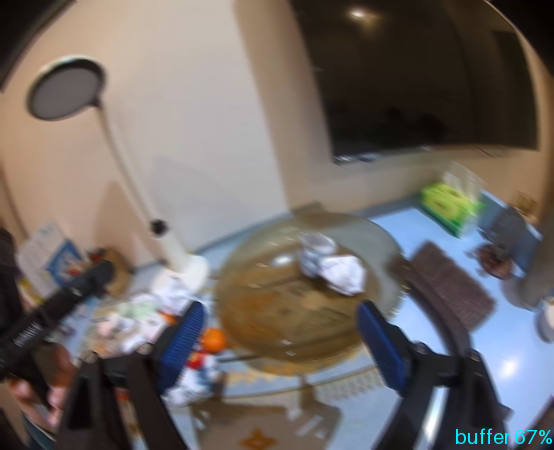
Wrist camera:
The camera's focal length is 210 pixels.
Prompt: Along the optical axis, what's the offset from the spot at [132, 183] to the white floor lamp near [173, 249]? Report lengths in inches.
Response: 4 in.

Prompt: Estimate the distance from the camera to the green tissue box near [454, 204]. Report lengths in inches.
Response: 13 in.

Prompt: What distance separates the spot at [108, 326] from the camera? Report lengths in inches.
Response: 14 in.

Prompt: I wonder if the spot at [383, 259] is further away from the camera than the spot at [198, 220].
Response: No.

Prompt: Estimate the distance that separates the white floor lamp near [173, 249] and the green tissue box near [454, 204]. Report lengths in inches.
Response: 24 in.

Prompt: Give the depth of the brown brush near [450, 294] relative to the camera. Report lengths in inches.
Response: 9 in.

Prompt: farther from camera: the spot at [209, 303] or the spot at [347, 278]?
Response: The spot at [209, 303].

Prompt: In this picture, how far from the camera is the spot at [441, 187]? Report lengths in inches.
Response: 15 in.

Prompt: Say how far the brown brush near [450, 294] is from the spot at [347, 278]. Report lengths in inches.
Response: 7 in.

